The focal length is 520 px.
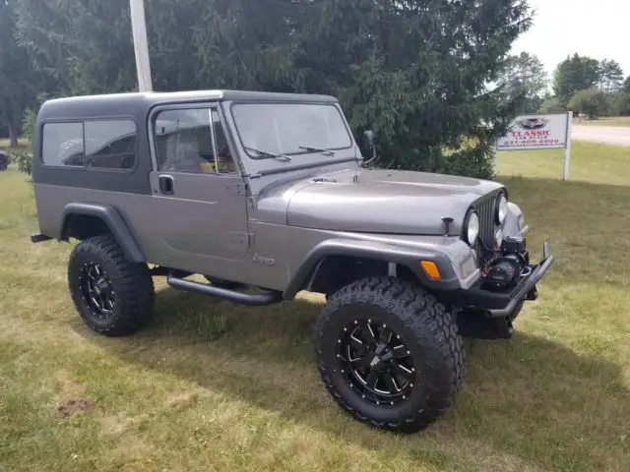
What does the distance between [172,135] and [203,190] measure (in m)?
0.54

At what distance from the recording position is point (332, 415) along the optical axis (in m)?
3.31

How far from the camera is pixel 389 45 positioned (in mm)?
9516

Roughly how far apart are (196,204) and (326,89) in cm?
616

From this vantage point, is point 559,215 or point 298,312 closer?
point 298,312

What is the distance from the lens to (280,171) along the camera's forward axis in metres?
3.69

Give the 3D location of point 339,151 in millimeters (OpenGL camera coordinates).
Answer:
(201, 703, -4316)

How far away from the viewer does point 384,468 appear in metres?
2.82

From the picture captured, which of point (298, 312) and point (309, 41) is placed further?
point (309, 41)

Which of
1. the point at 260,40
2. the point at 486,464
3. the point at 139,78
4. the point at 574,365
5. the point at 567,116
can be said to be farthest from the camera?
the point at 567,116

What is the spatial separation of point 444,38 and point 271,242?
24.3 feet

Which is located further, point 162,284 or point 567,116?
point 567,116

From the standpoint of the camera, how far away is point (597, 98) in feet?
172

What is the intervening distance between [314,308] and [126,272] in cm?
179

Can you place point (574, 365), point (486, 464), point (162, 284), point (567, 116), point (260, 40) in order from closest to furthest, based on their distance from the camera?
1. point (486, 464)
2. point (574, 365)
3. point (162, 284)
4. point (260, 40)
5. point (567, 116)

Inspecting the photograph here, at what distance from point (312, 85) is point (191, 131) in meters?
6.05

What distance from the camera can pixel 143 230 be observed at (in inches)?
164

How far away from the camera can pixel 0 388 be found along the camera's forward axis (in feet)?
12.1

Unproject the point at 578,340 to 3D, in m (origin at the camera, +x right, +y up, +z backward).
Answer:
(2.16, -0.86, -4.23)

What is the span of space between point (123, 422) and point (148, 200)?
1.66m

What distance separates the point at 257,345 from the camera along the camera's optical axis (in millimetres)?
4355

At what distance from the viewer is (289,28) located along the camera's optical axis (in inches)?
370

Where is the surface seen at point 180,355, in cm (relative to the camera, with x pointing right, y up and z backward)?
(-109, -97, -421)
